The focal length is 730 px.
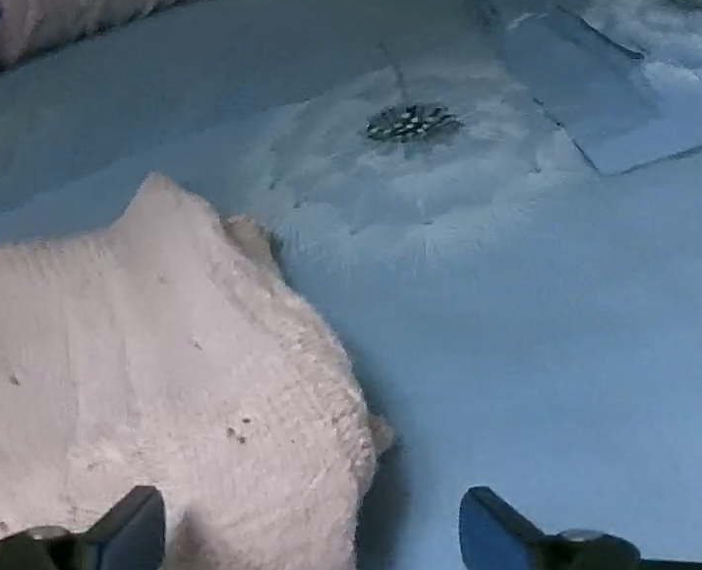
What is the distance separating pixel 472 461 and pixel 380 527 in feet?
0.105

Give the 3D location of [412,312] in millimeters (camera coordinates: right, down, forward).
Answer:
(21, 9, 253)

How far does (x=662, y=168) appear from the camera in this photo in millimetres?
287

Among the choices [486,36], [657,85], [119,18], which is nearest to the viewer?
[657,85]

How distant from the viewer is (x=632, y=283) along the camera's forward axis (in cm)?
23.9

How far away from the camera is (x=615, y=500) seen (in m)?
0.176

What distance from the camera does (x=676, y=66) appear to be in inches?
12.51

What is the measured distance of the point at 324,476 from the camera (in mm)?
168

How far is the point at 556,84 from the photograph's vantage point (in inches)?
14.13

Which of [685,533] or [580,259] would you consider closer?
[685,533]

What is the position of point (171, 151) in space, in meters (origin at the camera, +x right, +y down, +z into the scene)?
(-0.098, -0.075, 0.392)

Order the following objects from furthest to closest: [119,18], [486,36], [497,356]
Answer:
[119,18] → [486,36] → [497,356]

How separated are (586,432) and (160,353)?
13.6 cm

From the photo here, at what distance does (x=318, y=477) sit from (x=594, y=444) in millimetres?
79

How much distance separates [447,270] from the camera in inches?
10.48

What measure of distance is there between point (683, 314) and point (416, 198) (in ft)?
0.418

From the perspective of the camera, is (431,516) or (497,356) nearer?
(431,516)

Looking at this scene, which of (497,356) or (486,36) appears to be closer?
(497,356)

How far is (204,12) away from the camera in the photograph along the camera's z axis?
686 millimetres

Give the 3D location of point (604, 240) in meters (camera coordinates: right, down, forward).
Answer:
(0.094, -0.017, 0.260)

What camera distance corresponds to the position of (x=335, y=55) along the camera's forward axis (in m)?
0.486

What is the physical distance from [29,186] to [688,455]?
41.6cm

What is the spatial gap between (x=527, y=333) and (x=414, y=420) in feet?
0.161
